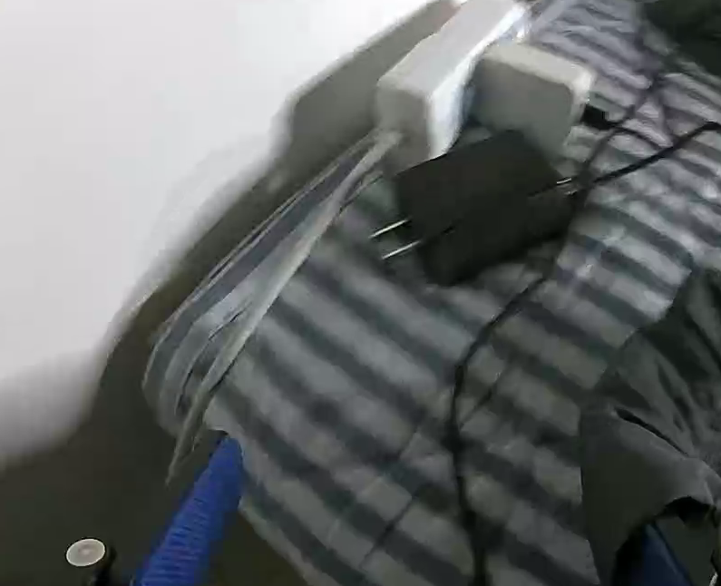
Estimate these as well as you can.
<question>Compute the depth of the spot at pixel (x=512, y=208) in camera coordinates. (Unit: m)</question>
<answer>0.23</answer>
<question>Is the spot at pixel (x=9, y=316) further back in the scene than the spot at pixel (x=53, y=391)? True or false?</question>
<answer>False</answer>
<question>Estimate the distance from the camera to the spot at pixel (x=212, y=339). (Unit: m)</question>
<answer>0.25</answer>
<question>Quick one: depth of the spot at pixel (x=102, y=550)? (Unit: m)</question>
<answer>0.07</answer>
<question>So how far is the spot at pixel (x=53, y=391) from the spot at pixel (x=678, y=83)? (Unit: m)</question>
<answer>0.41</answer>
